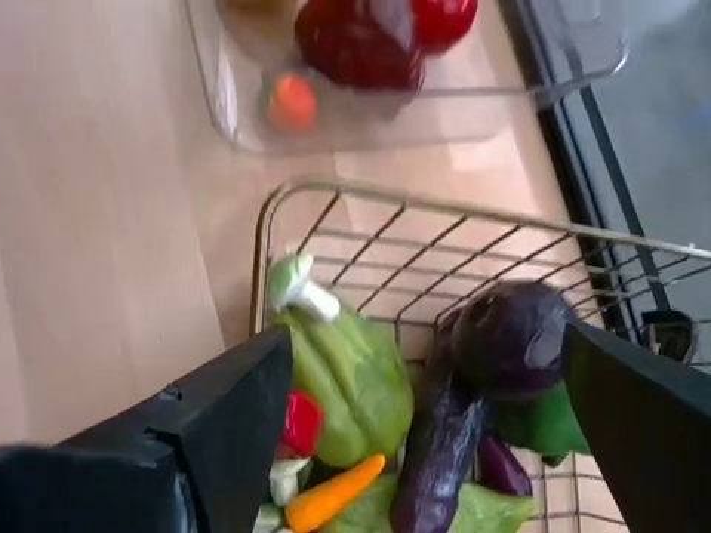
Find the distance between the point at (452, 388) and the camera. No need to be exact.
Roughly 27 centimeters
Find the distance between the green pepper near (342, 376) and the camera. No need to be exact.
Roughly 23 centimeters
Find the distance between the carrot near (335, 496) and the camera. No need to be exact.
Roughly 23 centimeters
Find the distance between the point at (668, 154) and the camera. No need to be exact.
Roughly 183 centimeters
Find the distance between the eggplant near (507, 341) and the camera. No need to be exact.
Roughly 24 centimeters
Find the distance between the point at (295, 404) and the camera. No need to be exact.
Roughly 21 centimeters
